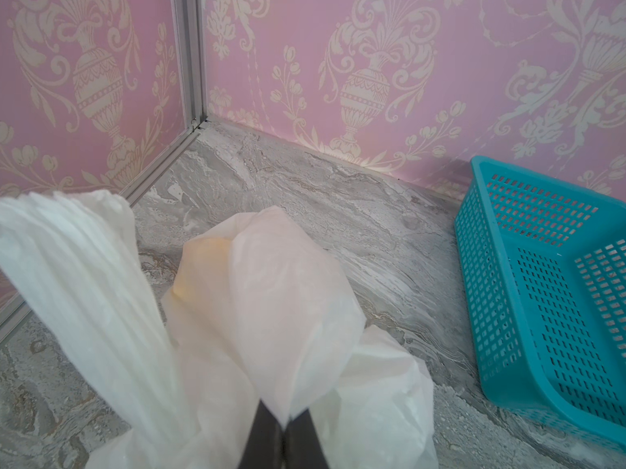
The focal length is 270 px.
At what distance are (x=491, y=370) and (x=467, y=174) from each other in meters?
0.350

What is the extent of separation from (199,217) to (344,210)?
0.771 feet

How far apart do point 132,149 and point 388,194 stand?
0.457 m

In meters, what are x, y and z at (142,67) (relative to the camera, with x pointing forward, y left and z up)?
(0.392, 0.266, 0.243)

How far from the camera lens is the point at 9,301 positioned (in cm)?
29.7

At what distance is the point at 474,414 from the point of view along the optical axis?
323 mm

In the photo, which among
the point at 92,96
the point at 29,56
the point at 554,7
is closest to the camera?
the point at 29,56

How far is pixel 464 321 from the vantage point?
1.298 feet

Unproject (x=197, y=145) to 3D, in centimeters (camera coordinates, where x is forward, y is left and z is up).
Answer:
(47.8, 21.4, 15.3)

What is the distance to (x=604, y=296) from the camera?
452 mm

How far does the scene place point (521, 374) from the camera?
0.276 m

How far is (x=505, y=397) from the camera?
1.015 feet

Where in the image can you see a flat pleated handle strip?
(67, 276)

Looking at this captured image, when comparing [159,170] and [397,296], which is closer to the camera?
[397,296]

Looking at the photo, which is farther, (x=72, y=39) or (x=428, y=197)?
(x=428, y=197)

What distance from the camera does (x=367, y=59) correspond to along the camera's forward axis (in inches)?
17.80

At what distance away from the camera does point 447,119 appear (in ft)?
1.612

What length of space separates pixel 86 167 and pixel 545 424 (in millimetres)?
642
